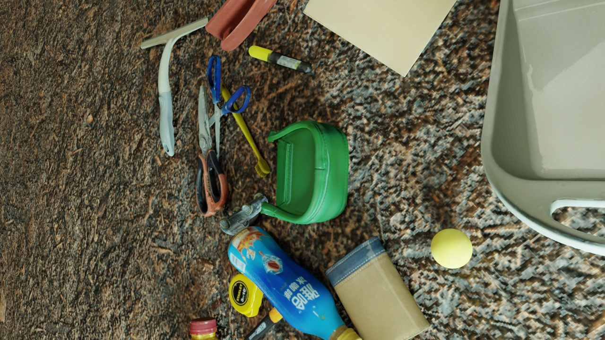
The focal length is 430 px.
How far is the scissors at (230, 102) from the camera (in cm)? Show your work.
Opposite edges: (212, 55), (218, 157)
True size across the line of sight ≈ 16.4 cm
Apparent size = sqrt((218 - 212)^2 + (157 - 55)^2) = 102 px
Depth = focal length * true size / apparent size = 430 * 16.4 / 102 = 69.1 cm
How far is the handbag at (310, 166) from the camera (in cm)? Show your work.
Opposite edges: (305, 121), (305, 224)
True size across the line of sight ≈ 13.3 cm
Apparent size = 224 - 121 = 103 px
Depth = focal length * true size / apparent size = 430 * 13.3 / 103 = 55.5 cm
